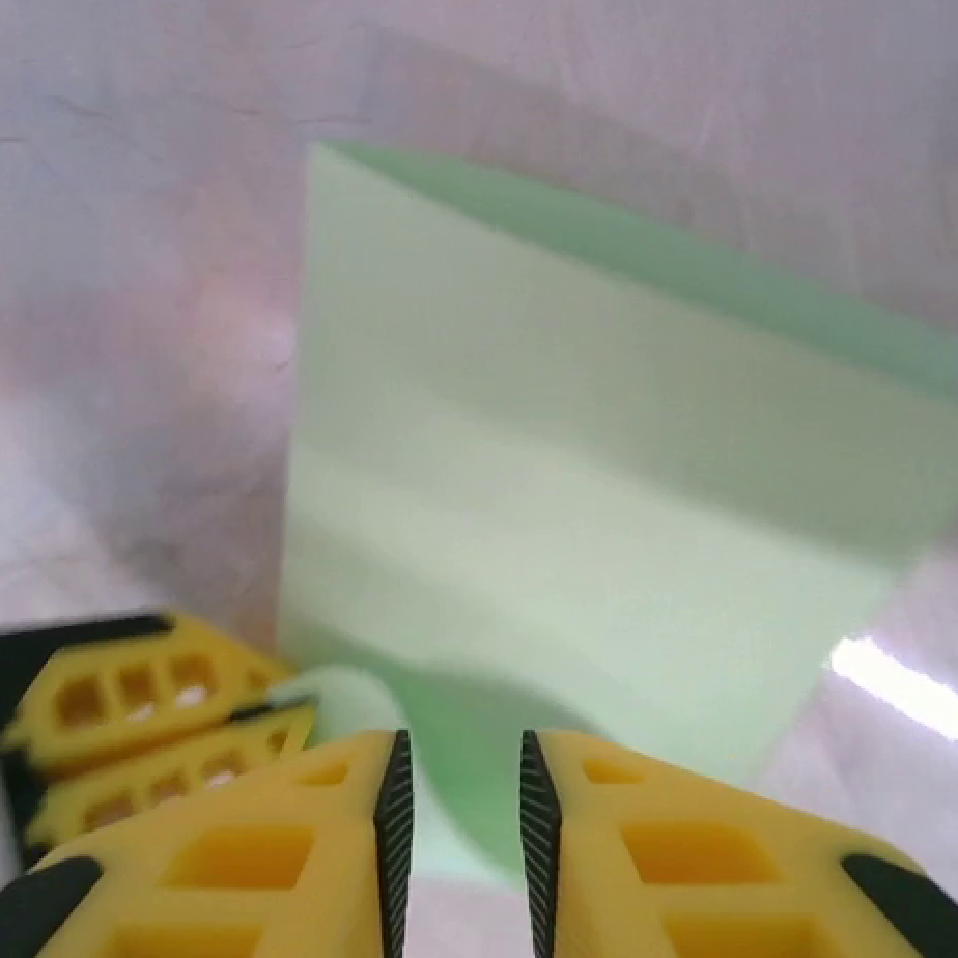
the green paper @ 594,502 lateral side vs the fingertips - right
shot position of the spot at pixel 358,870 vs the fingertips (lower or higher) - lower
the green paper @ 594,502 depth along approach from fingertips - 4.8 cm
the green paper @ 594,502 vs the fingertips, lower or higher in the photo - higher
